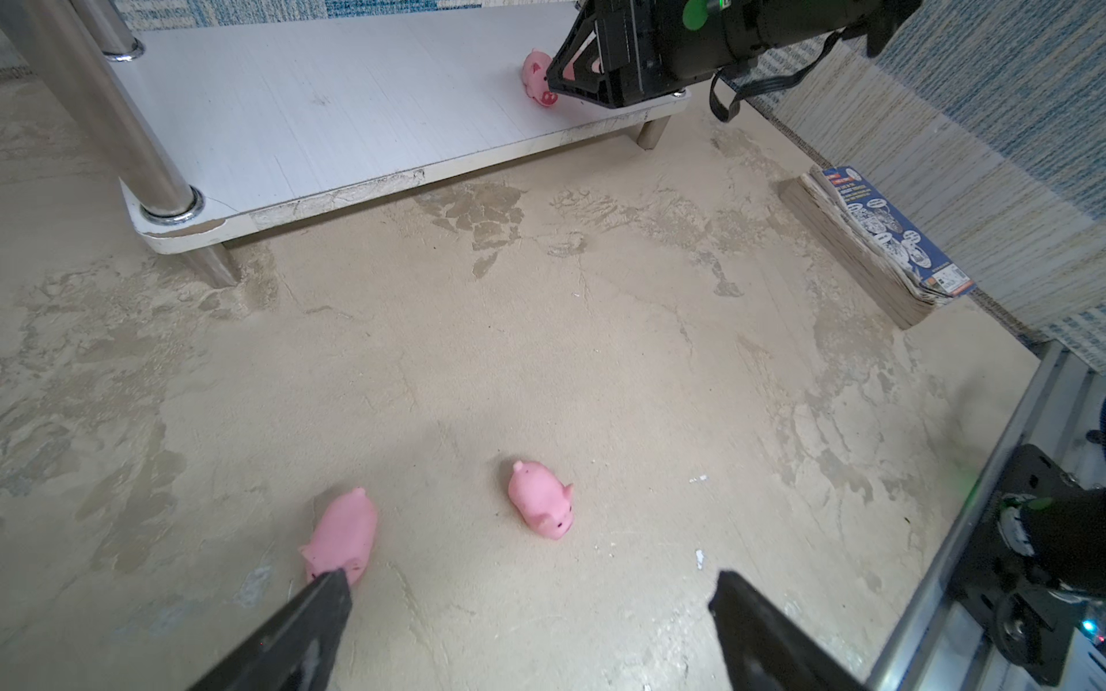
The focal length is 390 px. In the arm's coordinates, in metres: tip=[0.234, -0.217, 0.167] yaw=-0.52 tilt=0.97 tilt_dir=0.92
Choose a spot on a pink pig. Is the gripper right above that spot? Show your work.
Pink pig: pixel (539, 495)
Going straight down, the gripper lands at: (477, 556)
Error right in the image ≈ 0.034 m
Error up in the image ≈ 0.030 m
Image right, in the arm's axes = (cos(yaw), sin(yaw)) = (cos(-0.52), sin(-0.52)) = (0.868, -0.497)
Image up, in the arm's axes = (-sin(yaw), cos(yaw)) = (0.497, 0.868)
Move = error right * image right + error up * image up = 0.034 * (0.868, -0.497) + 0.030 * (0.497, 0.868) = (0.044, 0.009) m
New position = tip + move = (0.234, -0.217) + (0.044, 0.009) = (0.278, -0.208) m
Distance to move = sqrt(0.044^2 + 0.009^2) = 0.045 m
Lined up (within 0.02 m)? 0.045 >= 0.02, so no
